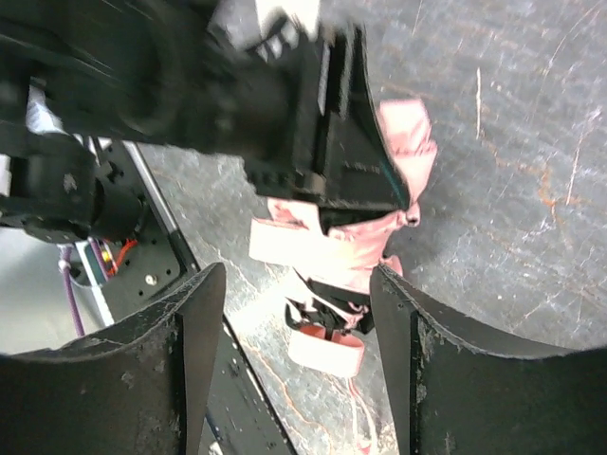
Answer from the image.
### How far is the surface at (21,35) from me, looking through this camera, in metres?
0.122

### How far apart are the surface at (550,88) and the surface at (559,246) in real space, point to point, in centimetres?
13.8

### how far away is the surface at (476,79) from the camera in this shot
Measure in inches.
13.3

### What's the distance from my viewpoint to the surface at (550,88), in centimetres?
31.6

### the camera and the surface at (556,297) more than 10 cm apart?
Yes.

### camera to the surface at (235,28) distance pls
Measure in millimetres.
438

